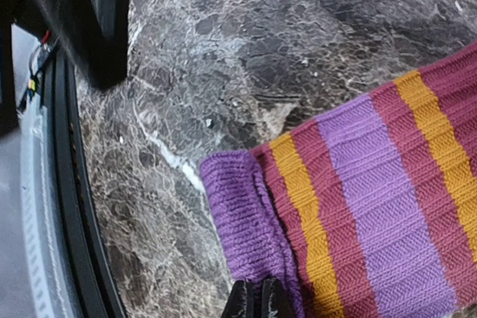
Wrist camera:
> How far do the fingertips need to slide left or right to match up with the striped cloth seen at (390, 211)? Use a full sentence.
The arm's lateral step to align the jaws with the striped cloth seen at (390, 211) is 4.0 centimeters to the right.
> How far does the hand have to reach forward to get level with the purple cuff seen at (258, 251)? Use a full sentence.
Looking down the gripper's axis, the fingertips are behind the purple cuff seen at (258, 251) by 0.6 centimeters.
